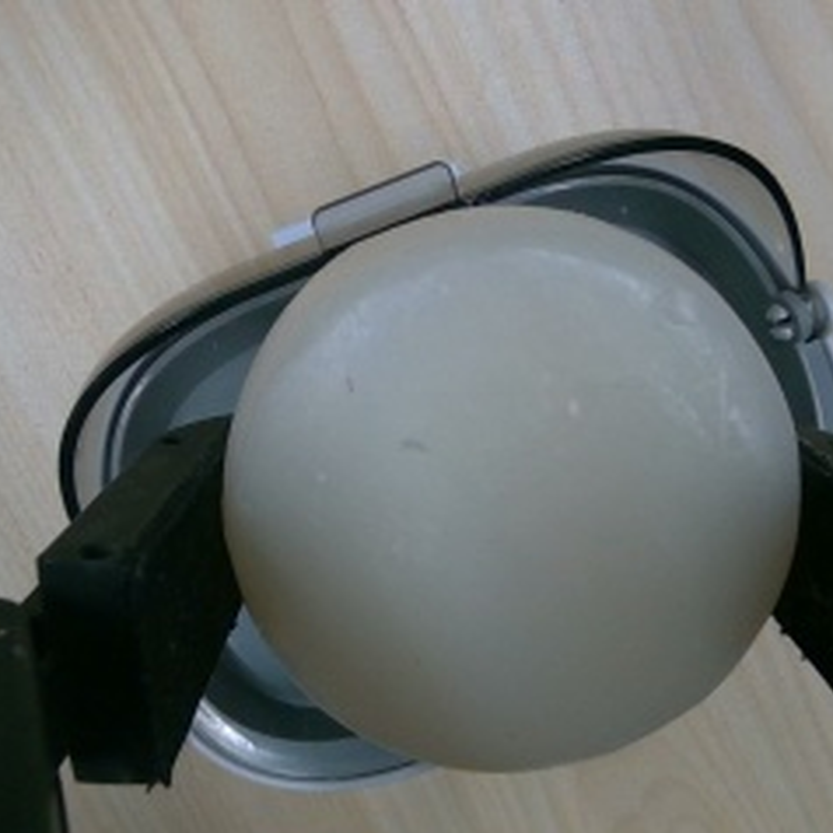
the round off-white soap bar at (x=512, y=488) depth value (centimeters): 7.5
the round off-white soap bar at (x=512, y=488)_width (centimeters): 6.1
